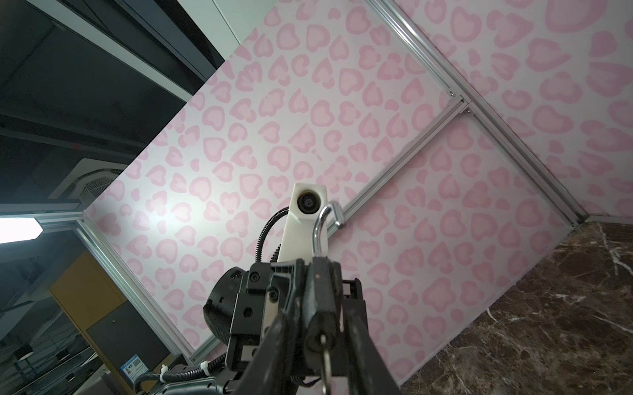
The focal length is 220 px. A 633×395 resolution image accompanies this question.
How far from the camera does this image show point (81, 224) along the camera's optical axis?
2.163ft

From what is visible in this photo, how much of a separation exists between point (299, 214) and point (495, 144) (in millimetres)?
652

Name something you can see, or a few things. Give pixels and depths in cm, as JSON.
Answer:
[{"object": "silver key", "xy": [324, 363], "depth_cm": 7.6}, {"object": "black padlock", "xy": [320, 301], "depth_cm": 8.3}]

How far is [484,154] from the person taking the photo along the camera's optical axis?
601mm

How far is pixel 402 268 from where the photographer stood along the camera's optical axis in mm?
625

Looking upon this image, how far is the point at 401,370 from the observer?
624 mm

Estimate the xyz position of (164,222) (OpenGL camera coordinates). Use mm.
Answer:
(-456, -67, -672)

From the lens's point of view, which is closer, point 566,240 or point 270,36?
point 566,240

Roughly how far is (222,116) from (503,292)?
2.982ft

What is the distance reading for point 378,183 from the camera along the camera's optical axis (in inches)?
23.36

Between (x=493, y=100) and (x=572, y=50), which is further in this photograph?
(x=493, y=100)

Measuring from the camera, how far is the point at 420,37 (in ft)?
1.89

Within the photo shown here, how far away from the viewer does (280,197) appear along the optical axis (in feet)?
2.13

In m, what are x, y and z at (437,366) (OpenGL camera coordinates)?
(0.288, -0.369, -0.518)

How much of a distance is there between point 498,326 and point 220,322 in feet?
1.89

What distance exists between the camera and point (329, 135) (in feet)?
2.09

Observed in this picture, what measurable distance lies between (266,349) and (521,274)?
30.90 inches

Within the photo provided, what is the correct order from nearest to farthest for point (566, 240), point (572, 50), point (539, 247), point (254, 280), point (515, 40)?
point (254, 280), point (572, 50), point (515, 40), point (566, 240), point (539, 247)
